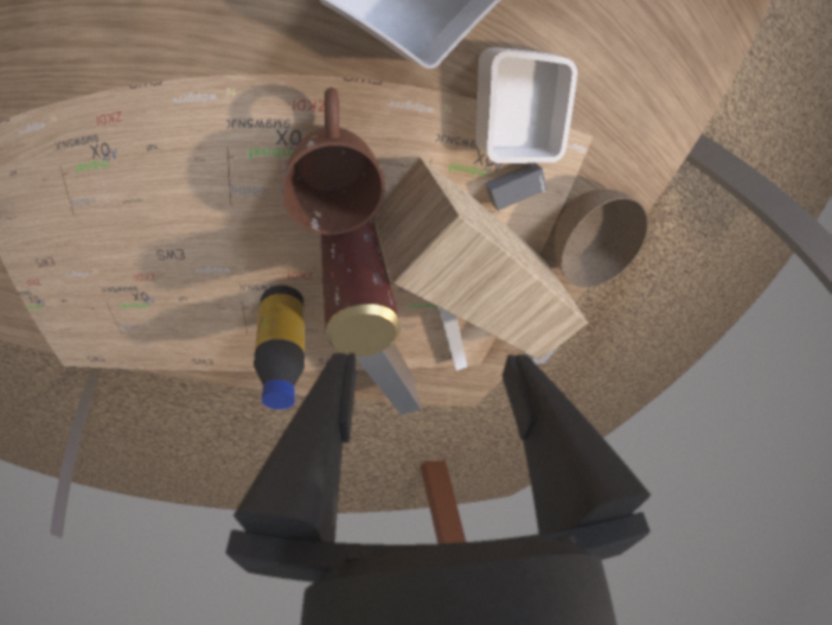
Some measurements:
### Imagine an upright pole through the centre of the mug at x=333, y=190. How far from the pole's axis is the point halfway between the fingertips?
34 mm

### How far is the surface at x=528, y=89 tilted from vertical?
90°

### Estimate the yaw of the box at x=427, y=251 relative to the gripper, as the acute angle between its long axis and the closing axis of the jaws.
38°

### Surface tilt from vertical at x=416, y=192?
0°

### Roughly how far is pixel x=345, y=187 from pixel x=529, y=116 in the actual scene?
178 mm

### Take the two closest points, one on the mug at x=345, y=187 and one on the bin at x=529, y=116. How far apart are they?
93 mm

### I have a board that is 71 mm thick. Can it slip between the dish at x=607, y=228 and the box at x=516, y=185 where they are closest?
no

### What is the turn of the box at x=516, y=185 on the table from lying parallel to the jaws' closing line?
26°

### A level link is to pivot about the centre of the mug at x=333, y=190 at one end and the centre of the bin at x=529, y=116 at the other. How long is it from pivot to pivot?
174 mm

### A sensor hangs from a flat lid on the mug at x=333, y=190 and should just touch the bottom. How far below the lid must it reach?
60 mm

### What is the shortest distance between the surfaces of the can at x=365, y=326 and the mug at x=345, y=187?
13 mm

